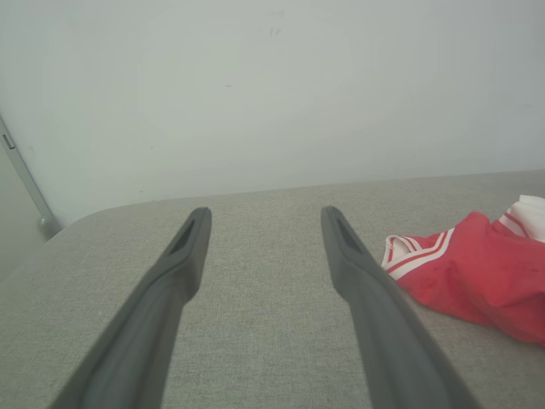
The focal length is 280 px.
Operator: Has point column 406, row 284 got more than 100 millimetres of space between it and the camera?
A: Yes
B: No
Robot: A
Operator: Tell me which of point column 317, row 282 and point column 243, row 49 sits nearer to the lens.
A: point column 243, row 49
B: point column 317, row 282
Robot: B
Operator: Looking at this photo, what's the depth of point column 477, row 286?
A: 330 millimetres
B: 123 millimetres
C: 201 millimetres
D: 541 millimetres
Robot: C
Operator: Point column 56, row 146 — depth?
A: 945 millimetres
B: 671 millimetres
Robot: B
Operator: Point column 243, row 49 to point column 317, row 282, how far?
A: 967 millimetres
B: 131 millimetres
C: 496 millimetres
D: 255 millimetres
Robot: C
